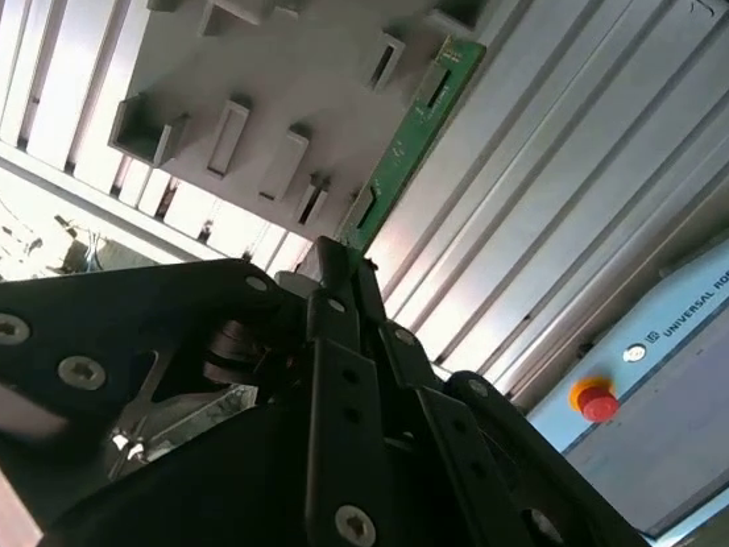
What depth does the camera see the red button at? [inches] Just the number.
16.5

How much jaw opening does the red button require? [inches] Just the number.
1.2

